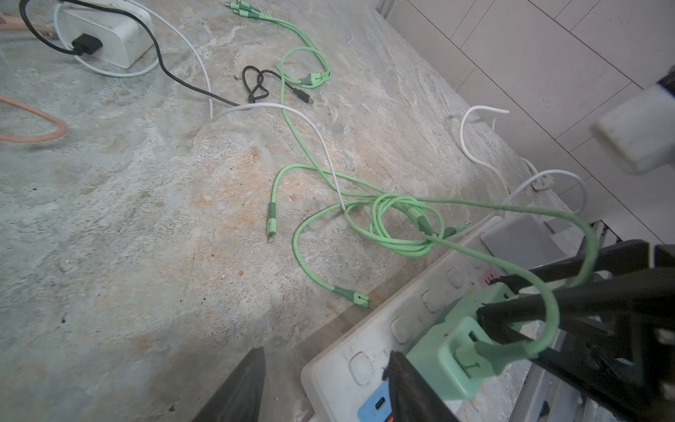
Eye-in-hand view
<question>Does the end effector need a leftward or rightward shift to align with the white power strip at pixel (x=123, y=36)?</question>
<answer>Left.</answer>
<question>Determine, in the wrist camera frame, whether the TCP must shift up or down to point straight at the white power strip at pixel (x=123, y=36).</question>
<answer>Up.</answer>
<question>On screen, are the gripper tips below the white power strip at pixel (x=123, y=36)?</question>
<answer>Yep.</answer>
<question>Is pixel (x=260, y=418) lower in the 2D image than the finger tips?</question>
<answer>Yep.</answer>
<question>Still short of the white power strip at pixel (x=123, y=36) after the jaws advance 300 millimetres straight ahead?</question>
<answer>Nope.</answer>
